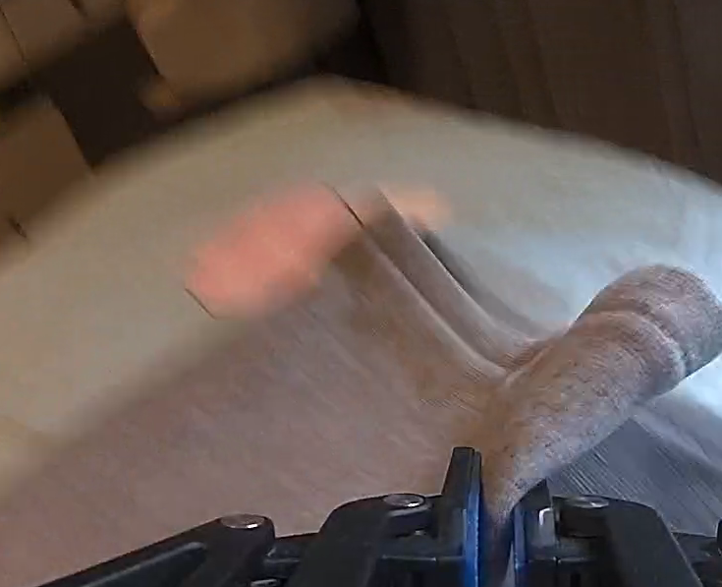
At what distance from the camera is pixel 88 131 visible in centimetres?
146.3

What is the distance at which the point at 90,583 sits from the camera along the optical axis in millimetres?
77

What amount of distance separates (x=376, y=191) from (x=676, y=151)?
31.53 inches

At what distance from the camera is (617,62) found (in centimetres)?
107.7

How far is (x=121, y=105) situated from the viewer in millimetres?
1484

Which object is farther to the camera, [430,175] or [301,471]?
[430,175]

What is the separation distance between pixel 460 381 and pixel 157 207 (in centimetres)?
35.0

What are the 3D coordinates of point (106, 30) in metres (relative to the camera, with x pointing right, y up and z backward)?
(-0.552, 0.541, -1.424)

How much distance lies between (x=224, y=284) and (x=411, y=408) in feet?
0.55

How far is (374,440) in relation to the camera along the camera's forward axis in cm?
25.8

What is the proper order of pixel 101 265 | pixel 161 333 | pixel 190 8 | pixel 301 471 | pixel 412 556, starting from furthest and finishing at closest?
pixel 190 8 → pixel 101 265 → pixel 161 333 → pixel 301 471 → pixel 412 556

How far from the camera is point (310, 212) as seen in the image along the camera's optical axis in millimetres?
428

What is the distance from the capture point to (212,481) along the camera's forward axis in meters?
0.27

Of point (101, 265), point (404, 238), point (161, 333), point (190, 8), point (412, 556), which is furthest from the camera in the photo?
point (190, 8)

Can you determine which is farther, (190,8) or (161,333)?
(190,8)

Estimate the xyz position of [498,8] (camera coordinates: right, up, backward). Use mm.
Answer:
(240, 529, -1278)

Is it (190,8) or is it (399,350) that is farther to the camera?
(190,8)

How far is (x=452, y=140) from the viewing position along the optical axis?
0.48m

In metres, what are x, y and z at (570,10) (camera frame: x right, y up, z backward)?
(0.328, 0.467, -1.111)

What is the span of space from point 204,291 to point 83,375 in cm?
8.2

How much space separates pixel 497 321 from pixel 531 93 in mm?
1143

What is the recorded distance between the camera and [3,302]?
1.761 ft

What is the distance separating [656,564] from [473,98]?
1516 mm
